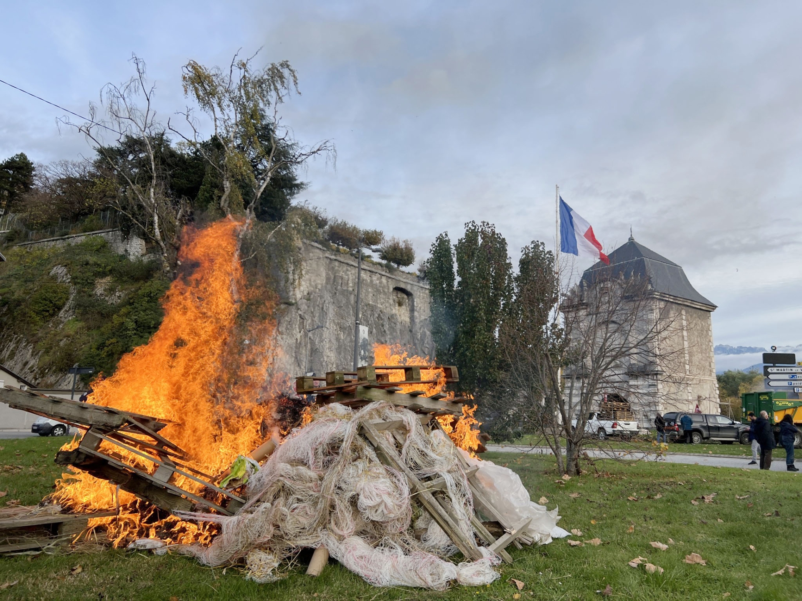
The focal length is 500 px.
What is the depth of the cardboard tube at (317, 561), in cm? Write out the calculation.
Endpoints: (324, 547), (312, 576)
True span ≈ 30.0 cm
Apparent span = √((324 − 312)² + (576 − 547)²) = 31 px
Distance = focal length × true span / apparent span = 500 × 30.0 / 31 = 483.9 cm
